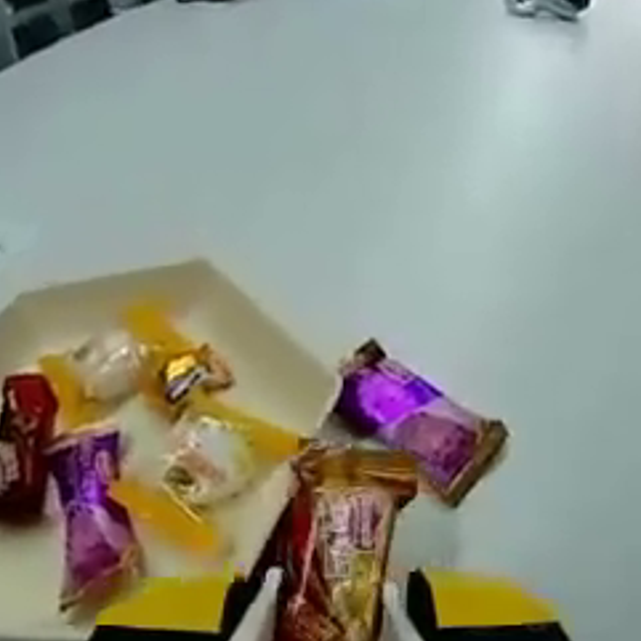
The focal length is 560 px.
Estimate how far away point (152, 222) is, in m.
0.40
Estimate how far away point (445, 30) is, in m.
0.75
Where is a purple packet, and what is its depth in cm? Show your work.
Location: (389, 405)
Endpoints: (343, 363), (484, 469)
Span in the image = √((484 - 343)² + (469 - 363)²) = 176 px
Real span ≈ 8.0 cm
Depth = focal length · real span / span in the image = 560 · 8.0 / 176 = 25.5 cm
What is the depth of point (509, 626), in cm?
7.9
